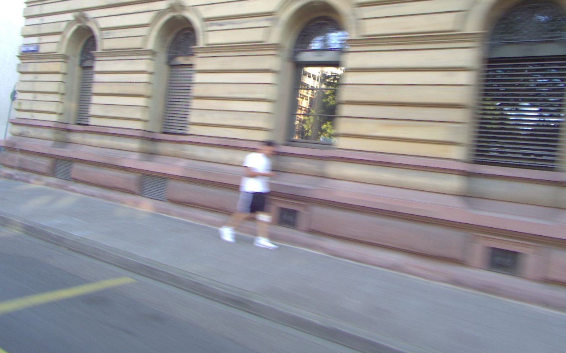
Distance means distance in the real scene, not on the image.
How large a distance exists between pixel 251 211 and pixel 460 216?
3.24m

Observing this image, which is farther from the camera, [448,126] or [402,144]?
[402,144]

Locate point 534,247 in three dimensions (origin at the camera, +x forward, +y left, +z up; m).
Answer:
(4.59, -3.34, -0.91)

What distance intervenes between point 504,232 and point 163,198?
6532 mm

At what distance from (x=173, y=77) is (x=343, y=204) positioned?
5431 mm

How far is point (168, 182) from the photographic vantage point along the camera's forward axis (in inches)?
315

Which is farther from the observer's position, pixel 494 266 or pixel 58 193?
pixel 58 193

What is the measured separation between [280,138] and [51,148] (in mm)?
6851

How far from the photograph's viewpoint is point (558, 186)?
483 cm

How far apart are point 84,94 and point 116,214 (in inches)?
188

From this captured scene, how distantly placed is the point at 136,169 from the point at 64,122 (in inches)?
149

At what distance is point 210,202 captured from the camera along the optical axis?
23.7 ft

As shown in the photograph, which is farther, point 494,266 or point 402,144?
point 402,144

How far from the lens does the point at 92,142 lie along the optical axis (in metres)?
9.35

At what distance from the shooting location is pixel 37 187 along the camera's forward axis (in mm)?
9858

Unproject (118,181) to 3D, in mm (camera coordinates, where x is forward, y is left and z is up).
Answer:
(8614, 3819, -100)

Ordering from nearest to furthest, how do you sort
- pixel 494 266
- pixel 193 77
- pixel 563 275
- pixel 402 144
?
pixel 563 275 < pixel 494 266 < pixel 402 144 < pixel 193 77

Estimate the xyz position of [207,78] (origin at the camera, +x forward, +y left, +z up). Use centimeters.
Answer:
(767, 158, 199)

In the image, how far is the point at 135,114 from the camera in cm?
863

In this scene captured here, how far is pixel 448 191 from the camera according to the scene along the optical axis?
520cm

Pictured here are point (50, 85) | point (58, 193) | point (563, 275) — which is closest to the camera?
point (563, 275)

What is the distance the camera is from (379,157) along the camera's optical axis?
566 centimetres

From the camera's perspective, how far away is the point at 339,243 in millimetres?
5923
